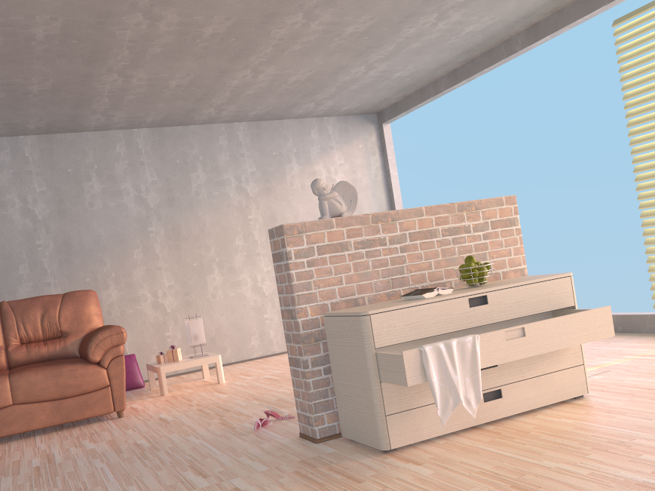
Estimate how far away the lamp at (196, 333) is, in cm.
581.1
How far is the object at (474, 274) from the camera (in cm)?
330.9
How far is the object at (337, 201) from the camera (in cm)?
338.4
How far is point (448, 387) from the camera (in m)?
2.674
